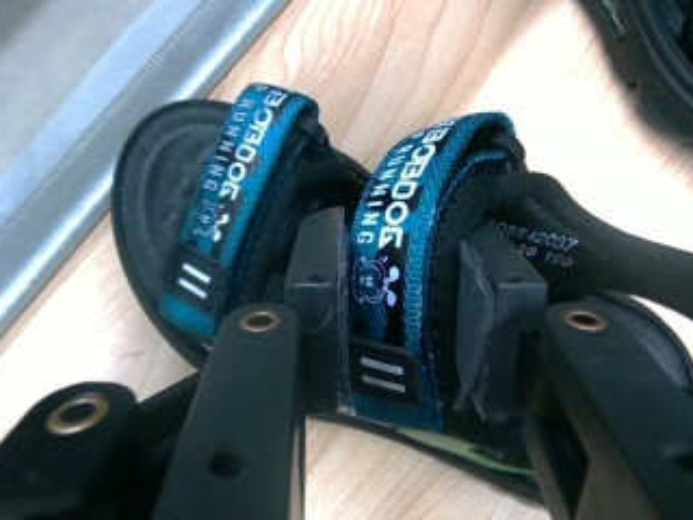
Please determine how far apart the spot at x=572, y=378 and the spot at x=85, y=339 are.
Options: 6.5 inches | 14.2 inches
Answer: 6.5 inches
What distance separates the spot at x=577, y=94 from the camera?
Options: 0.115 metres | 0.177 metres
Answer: 0.177 metres
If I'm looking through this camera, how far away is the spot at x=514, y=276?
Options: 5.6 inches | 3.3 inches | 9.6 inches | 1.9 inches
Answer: 3.3 inches
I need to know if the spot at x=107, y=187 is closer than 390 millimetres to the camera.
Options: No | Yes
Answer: Yes
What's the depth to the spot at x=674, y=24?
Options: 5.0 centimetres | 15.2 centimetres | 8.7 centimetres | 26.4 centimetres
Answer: 15.2 centimetres
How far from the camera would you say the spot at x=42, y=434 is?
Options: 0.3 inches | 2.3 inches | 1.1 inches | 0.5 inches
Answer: 2.3 inches
